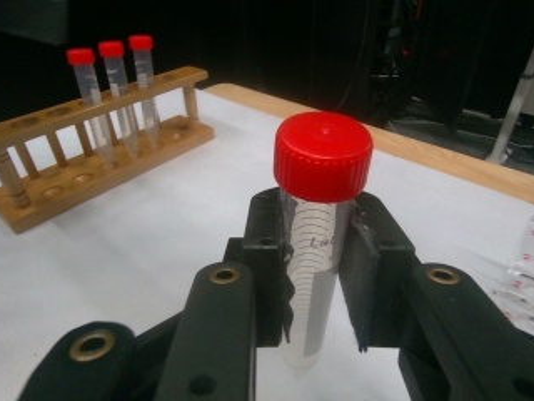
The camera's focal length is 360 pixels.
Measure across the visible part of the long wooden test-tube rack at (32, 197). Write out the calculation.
Actual size ≈ 21.5 cm
Edges: (1, 180), (197, 120)
Apparent size = √((197 - 1)² + (180 - 120)²) = 205 px
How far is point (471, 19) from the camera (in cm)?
141.9
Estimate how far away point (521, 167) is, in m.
1.546
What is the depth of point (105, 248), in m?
0.303
